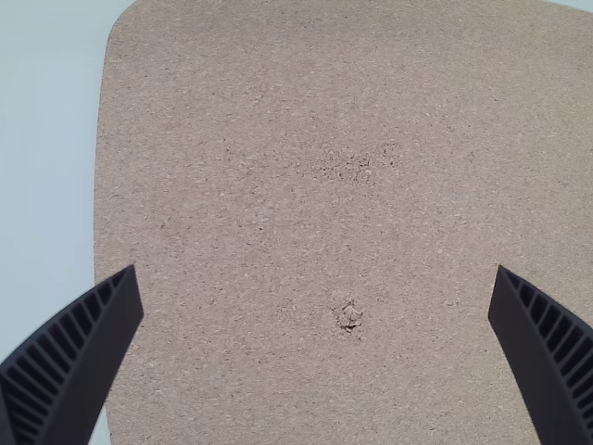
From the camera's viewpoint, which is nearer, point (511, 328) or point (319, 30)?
point (511, 328)

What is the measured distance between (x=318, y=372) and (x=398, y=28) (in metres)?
0.186

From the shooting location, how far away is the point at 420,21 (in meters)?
0.264

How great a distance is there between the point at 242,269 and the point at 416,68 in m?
0.139

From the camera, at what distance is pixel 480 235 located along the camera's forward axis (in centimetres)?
24.7

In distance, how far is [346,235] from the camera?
24.0cm

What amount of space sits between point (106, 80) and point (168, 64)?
0.035 meters

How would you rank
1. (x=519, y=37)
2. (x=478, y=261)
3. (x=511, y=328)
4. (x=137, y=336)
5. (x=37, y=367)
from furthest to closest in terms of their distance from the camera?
(x=519, y=37)
(x=478, y=261)
(x=137, y=336)
(x=511, y=328)
(x=37, y=367)

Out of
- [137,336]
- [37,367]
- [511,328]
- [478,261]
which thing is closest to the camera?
[37,367]

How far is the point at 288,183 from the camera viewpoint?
24.1 cm

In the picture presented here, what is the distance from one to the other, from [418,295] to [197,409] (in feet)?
0.386

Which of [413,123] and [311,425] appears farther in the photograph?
[413,123]

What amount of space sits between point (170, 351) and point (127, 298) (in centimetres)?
11.1

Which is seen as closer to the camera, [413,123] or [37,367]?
[37,367]

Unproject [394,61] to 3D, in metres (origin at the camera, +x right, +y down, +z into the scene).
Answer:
(0.040, -0.091, 0.258)

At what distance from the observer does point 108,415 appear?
0.214 meters

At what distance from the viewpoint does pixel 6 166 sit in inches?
8.97

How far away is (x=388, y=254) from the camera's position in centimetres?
24.0

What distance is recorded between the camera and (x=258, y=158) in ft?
0.791

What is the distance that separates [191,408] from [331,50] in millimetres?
193

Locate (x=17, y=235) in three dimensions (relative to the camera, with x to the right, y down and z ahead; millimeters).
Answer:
(-159, 2, 223)

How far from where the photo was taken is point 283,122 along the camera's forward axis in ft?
0.805

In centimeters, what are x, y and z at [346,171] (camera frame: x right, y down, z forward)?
(1.3, -2.9, 24.4)
